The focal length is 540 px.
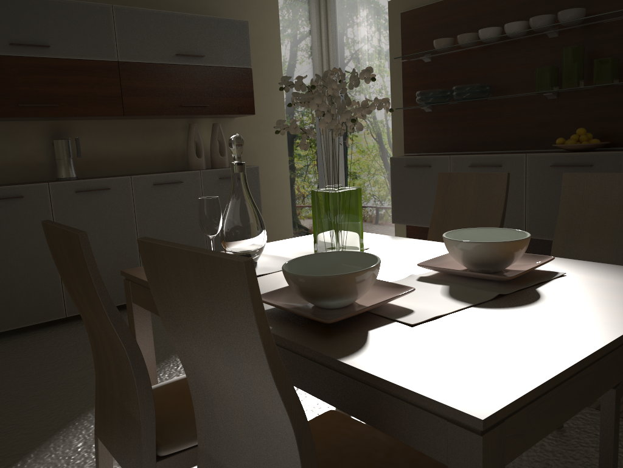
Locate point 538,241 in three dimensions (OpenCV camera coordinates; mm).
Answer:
(1677, 52, 3981)

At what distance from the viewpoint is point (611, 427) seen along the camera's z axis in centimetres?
156

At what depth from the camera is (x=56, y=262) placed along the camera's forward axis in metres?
1.43

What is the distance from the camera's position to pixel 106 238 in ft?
13.1

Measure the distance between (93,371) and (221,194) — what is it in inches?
77.7

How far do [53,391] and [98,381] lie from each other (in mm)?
1495

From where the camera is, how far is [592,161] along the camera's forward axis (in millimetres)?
3272

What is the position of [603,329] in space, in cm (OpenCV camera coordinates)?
(56, 19, 104)

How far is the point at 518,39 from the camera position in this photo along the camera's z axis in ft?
12.7

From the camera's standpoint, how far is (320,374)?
1028 millimetres

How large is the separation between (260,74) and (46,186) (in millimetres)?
2265

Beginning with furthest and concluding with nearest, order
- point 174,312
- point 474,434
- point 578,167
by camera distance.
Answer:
point 578,167 → point 174,312 → point 474,434

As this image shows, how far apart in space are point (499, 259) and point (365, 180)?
4169 mm

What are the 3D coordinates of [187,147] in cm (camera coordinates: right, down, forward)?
(-105, -72, 454)

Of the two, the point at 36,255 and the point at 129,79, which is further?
the point at 129,79

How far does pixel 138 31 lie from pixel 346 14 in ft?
7.39

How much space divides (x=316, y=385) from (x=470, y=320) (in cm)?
36

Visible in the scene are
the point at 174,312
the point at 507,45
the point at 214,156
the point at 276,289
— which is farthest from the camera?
the point at 214,156

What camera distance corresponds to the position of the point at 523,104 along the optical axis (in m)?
3.92

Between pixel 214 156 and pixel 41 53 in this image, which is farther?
pixel 214 156

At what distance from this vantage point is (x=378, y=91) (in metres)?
5.22

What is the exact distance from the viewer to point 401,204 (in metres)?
4.52

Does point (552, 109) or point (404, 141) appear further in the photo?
point (404, 141)
